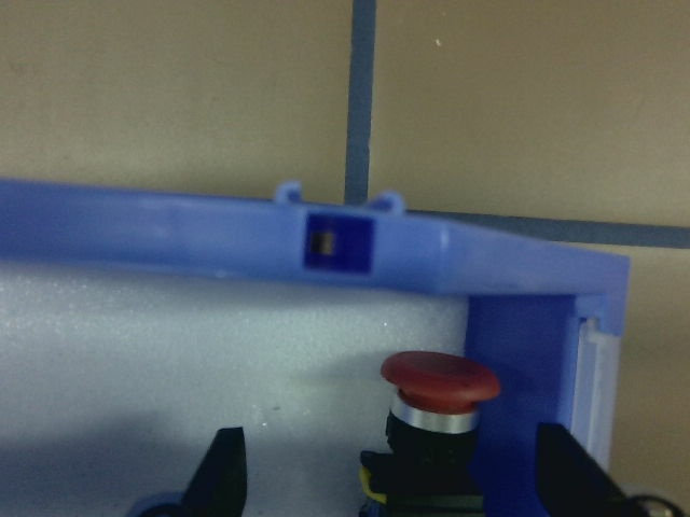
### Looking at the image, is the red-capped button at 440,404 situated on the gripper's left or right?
right

